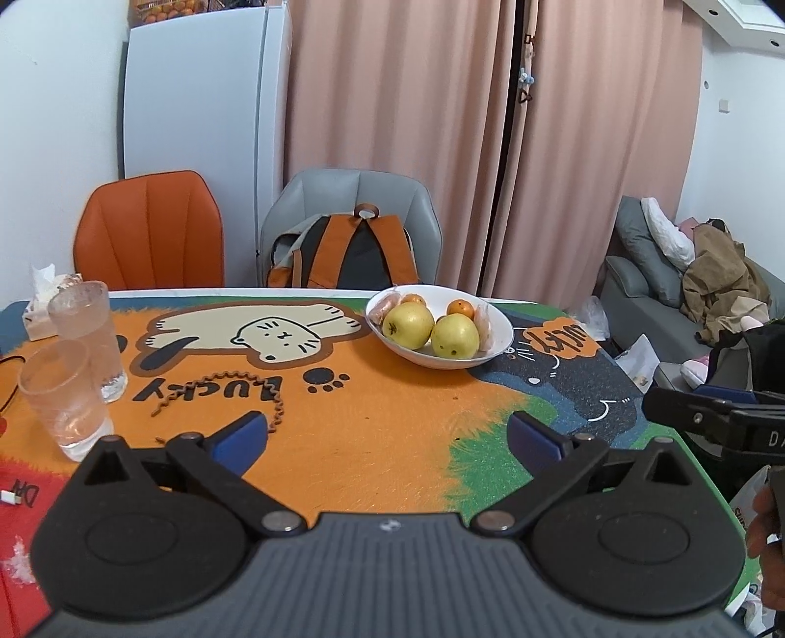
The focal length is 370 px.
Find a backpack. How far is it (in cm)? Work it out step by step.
Location: (347, 251)
Edge pixels: (273, 243), (411, 248)
Span in the image = √((411 − 273)² + (248 − 243)²) = 138 px
Physical span ≈ 35.0 cm
Depth = focal length × physical span / span in the image = 370 × 35.0 / 138 = 93.8 cm
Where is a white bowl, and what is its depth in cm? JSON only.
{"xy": [437, 298], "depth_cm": 58.0}
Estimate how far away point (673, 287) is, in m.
1.625
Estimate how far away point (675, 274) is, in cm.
163.9
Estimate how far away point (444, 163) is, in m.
1.545
